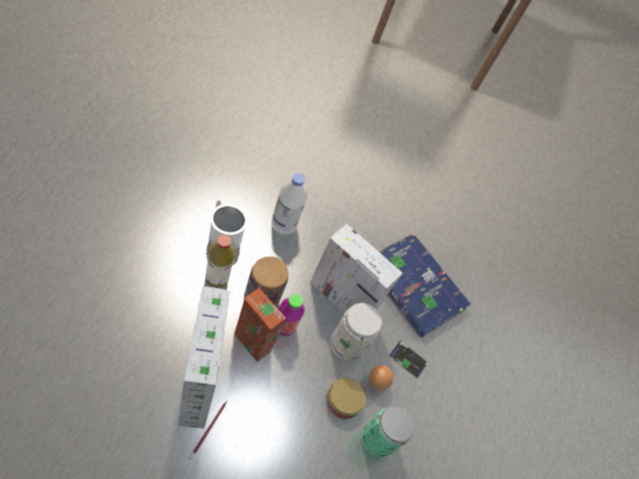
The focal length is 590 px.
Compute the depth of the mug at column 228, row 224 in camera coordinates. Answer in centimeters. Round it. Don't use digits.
one hundred fifty centimetres
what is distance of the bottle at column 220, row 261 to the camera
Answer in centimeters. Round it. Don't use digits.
one hundred thirty centimetres
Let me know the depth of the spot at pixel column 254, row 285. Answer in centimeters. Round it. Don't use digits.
one hundred twenty-nine centimetres
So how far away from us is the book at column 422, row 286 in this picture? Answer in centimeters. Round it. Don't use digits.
one hundred fifty-one centimetres
